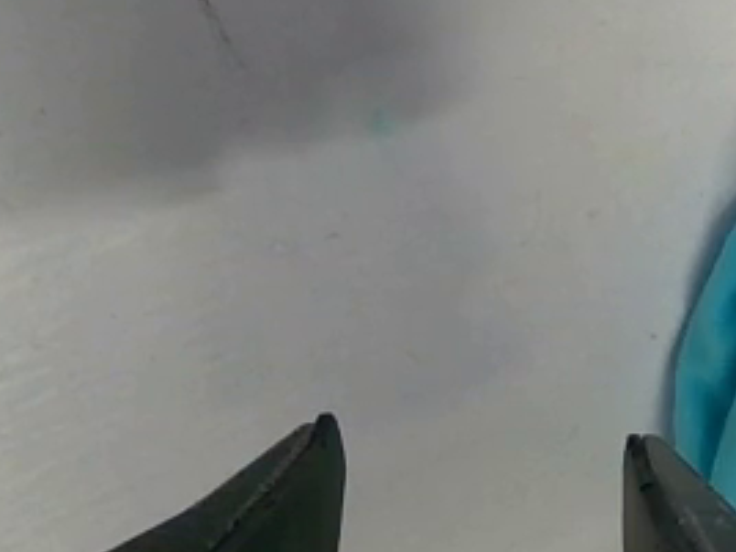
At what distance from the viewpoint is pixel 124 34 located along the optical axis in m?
0.17

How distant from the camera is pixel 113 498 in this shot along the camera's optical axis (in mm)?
212

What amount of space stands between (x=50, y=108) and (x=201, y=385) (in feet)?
0.19

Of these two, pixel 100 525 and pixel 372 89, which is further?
pixel 100 525

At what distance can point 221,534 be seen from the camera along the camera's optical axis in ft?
0.34

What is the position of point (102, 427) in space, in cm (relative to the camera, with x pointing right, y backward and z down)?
(-4.8, -20.3, 2.8)

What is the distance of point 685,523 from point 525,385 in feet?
0.43

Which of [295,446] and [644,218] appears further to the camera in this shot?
[644,218]

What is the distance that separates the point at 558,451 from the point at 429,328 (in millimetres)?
53

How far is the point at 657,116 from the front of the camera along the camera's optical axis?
21.3 centimetres

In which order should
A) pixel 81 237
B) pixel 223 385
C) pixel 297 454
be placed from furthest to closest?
pixel 223 385 > pixel 81 237 > pixel 297 454

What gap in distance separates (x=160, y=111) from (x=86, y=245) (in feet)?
0.09

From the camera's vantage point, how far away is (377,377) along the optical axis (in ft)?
0.72

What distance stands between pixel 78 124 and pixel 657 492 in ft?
0.36

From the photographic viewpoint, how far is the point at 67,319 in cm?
19.2

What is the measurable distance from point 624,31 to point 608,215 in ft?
0.13

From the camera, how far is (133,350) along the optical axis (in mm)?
199

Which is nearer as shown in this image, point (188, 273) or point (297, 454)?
point (297, 454)

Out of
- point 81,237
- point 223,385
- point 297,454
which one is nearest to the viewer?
point 297,454

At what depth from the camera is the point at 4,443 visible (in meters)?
0.20

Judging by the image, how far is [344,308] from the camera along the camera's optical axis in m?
0.21

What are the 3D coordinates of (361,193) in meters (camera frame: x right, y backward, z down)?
(-0.001, -0.199, -0.015)

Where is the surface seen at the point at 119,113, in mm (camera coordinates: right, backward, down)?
(-39, -179, -25)
